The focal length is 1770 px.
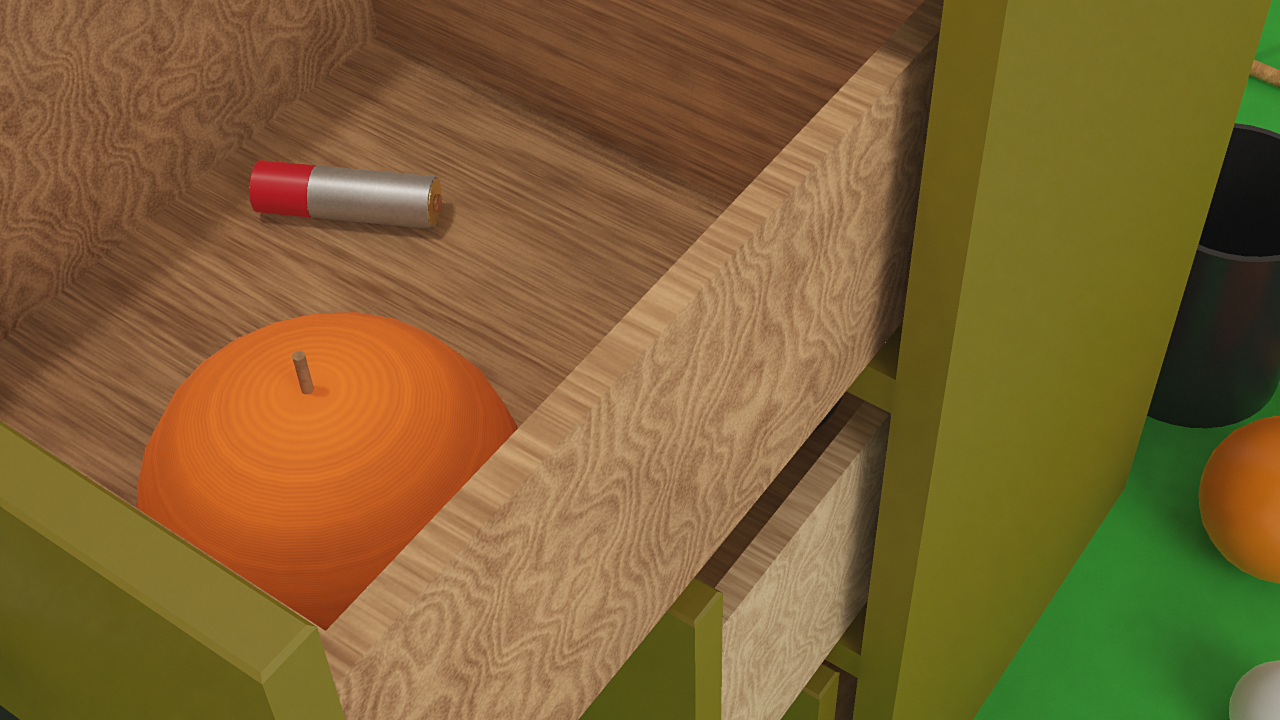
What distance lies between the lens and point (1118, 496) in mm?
758

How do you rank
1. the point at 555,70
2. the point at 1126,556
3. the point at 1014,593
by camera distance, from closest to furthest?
1. the point at 555,70
2. the point at 1014,593
3. the point at 1126,556

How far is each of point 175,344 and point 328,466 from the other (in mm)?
136

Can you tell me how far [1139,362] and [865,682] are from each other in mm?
183

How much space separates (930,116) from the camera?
1.240 feet

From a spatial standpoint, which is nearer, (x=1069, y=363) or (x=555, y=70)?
(x=555, y=70)

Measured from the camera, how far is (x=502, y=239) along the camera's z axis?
47.7cm

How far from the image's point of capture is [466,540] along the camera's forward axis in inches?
11.86

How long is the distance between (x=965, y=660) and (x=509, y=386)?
252mm

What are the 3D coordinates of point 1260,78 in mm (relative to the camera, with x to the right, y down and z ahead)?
(326, -148, 929)

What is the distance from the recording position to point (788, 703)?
531 mm

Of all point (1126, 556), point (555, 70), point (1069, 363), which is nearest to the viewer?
point (555, 70)

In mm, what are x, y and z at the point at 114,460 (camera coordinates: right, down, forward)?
(-128, 25, 431)

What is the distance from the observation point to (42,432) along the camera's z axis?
438 millimetres

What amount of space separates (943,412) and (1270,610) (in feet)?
1.125

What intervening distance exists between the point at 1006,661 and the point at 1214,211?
9.31 inches

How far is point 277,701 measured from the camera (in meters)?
0.266

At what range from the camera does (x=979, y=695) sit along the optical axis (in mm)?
680

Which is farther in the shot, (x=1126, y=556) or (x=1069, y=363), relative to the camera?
(x=1126, y=556)

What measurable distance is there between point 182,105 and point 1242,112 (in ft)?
2.046

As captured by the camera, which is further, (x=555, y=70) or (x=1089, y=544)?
(x=1089, y=544)

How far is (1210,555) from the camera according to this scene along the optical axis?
73.9cm

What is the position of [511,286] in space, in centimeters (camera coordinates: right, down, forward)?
(-3.4, -1.9, 46.6)
